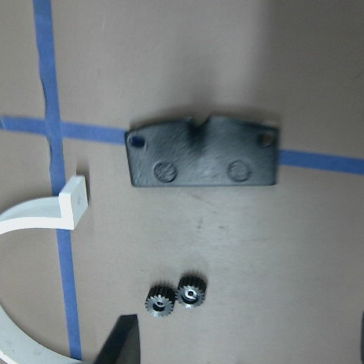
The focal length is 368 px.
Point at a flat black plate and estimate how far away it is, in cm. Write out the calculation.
Position in the image: (202, 150)
Edge pixels: (127, 152), (279, 149)
Apparent size = √((279 - 127)² + (152 - 149)²) = 152 px
True size ≈ 8.0 cm
Distance = focal length · true size / apparent size = 368 · 8.0 / 152 = 19.4 cm
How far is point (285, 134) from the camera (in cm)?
19.4
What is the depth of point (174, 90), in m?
0.185
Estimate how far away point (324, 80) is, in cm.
18.0
